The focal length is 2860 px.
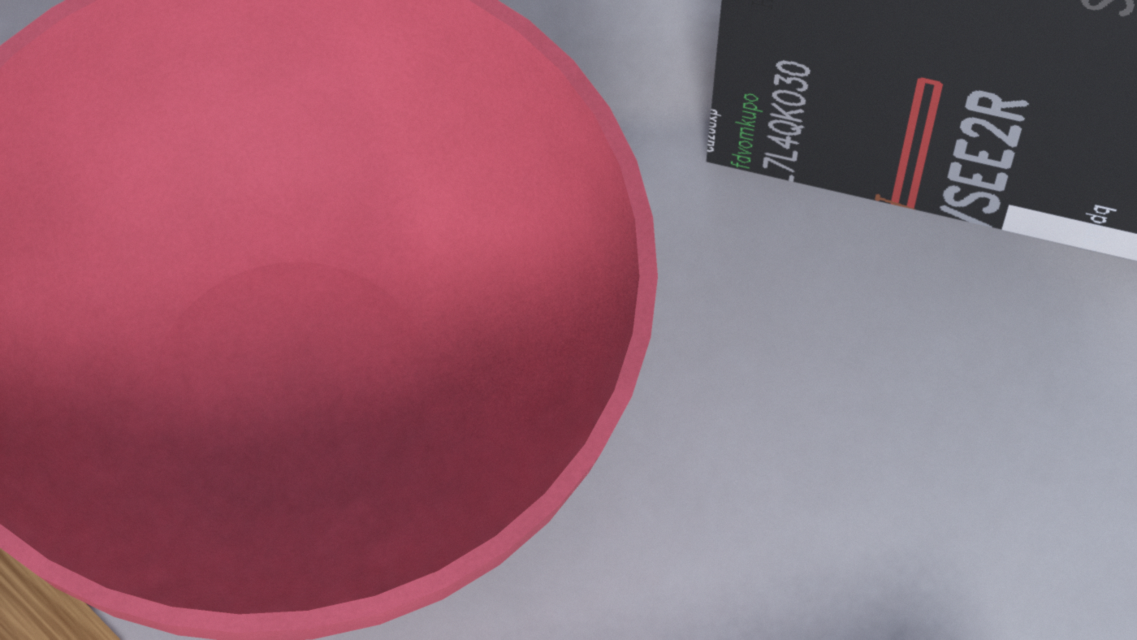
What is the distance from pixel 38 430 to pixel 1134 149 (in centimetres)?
19.4

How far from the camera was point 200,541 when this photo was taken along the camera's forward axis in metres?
0.492

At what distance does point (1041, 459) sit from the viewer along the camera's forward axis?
1.658ft

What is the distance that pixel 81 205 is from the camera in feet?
1.662

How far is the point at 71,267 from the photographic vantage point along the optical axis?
50.6cm

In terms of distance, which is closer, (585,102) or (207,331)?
(585,102)

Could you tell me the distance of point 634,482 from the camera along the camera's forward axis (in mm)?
503

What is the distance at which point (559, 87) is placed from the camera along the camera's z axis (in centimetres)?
48.5

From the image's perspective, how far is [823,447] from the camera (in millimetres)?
506

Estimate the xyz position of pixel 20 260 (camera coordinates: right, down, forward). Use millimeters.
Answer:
(-96, -10, 498)

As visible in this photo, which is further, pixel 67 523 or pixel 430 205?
pixel 430 205

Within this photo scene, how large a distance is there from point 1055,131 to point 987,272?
1.56 inches

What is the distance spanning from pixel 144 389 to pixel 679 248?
0.329 ft

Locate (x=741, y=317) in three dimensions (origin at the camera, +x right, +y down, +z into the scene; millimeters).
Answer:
(31, 0, 518)

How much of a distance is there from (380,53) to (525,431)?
7.3 centimetres

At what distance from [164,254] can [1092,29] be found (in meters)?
0.170

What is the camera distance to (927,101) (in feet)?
1.618

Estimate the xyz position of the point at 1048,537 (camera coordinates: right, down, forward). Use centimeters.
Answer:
(8.4, 3.8, 49.9)

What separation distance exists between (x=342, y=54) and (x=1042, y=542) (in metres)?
0.150

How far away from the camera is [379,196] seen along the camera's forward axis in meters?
0.518
